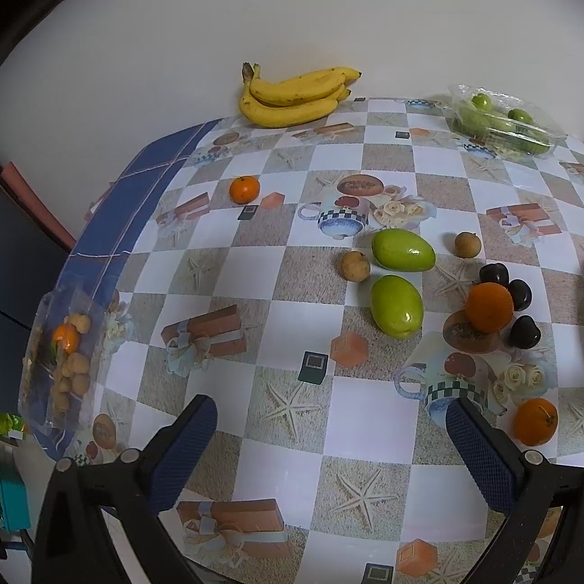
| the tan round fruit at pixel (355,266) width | 25 millimetres |
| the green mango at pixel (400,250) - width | 36 millimetres |
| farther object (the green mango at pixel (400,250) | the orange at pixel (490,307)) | The green mango |
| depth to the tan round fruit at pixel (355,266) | 226 millimetres |
